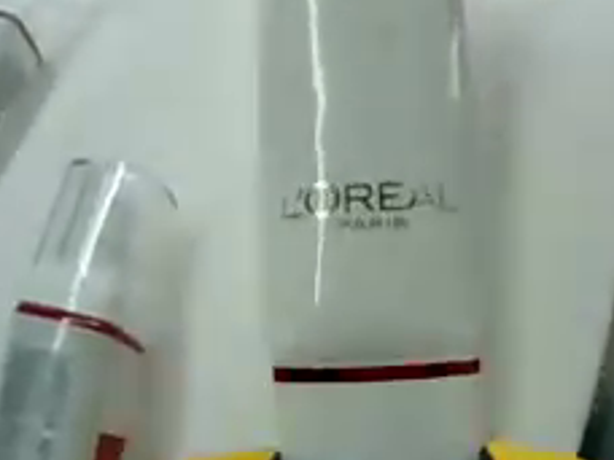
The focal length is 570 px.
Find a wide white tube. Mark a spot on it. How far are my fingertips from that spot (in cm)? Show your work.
Where the fingertips would meet: pixel (360, 414), depth ≈ 12.4 cm
Wide white tube: pixel (364, 98), depth ≈ 11.9 cm
Ahead = object depth - fingertip depth = 11.9 - 12.4 = -0.5 cm
Right of the fingertips ≈ 0.1 cm
Down from the fingertips ≈ -7.0 cm
Total distance = √(ahead² + right² + down²) = √((-0.5)² + 0.1² + (-7.0)²) = 7.0 cm
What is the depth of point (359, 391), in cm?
10.7
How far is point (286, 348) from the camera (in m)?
0.112
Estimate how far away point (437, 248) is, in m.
0.114
